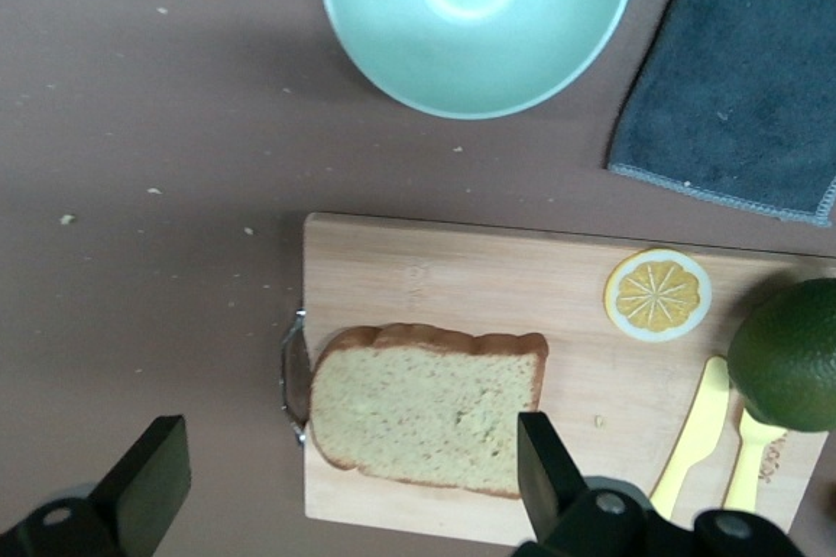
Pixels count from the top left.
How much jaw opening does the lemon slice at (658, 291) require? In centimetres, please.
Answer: 5.8
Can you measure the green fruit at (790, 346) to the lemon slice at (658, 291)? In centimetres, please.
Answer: 6.7
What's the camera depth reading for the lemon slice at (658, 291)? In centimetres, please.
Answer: 31.9
